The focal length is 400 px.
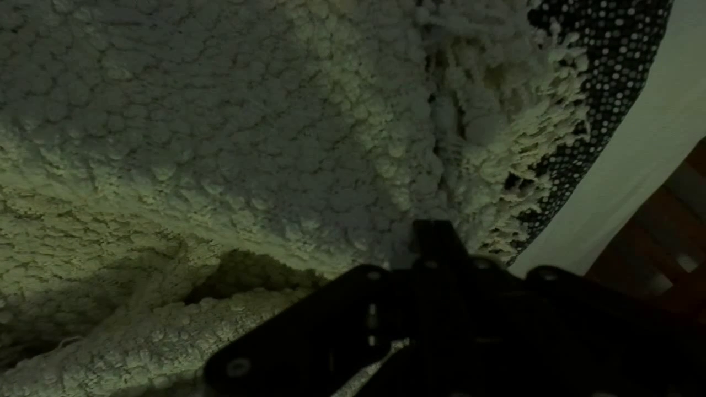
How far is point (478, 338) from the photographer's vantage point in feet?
0.294

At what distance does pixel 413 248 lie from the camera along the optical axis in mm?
154

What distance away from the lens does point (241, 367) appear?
84mm

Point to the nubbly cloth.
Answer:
(220, 110)
